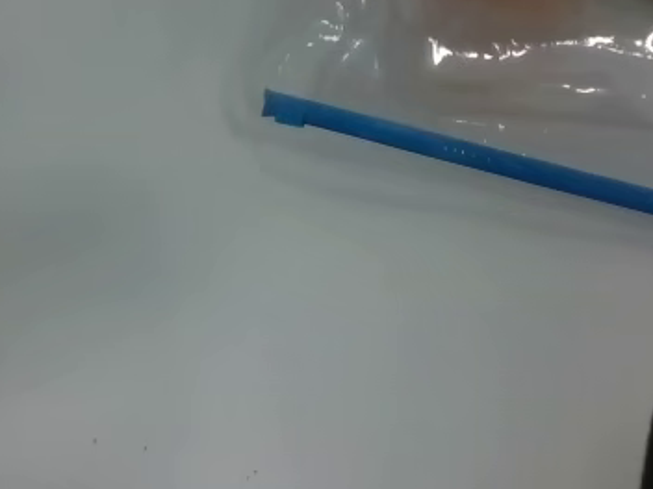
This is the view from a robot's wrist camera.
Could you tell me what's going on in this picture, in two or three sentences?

A clear, shiny bag with a blue strip along it lies in the upper right, on a plain pale surface. Something orange-brown shows at the top edge, behind or inside the bag. The rest of the surface is mostly empty, apart from a few tiny dark specks near the bottom and a dark edge in the lower right corner.

quick q: the bag at (594, 76) under 25 cm from the cam? True or false?

false

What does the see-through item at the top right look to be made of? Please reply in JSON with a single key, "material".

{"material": "plastic"}

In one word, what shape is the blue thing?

Long

From the viewpoint of this shot, is the spot at pixel (47, 441) under 70 cm away? True or false?

true

What is the depth value of the spot at pixel (403, 223) (centimeters)? Leave out the unit.

40.3

